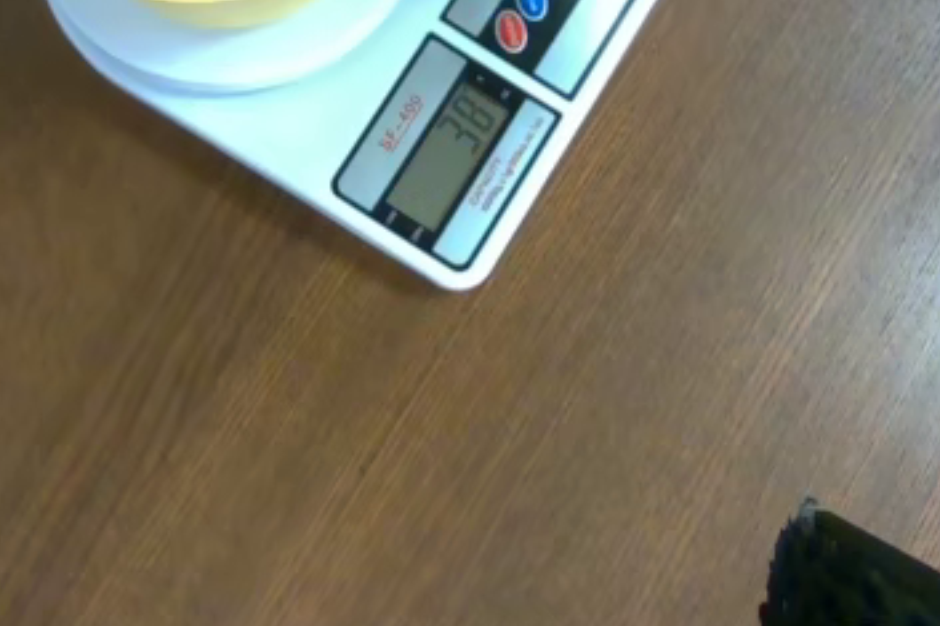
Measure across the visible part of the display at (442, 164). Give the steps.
Actual size ≈ 5.1 cm
Endpoints: (408, 217), (487, 97)
Size in the image = √((487 - 408)² + (217 - 97)²) = 144 px
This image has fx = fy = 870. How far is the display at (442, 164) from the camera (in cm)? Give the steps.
Depth = focal length × actual size / size in the image = 870 × 5.1 / 144 = 30.8 cm
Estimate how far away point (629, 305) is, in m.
0.308
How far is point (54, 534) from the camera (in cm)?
30.0
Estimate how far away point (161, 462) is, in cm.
30.4
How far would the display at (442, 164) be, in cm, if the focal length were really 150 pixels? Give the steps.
Depth = focal length × actual size / size in the image = 150 × 5.1 / 144 = 5.3 cm
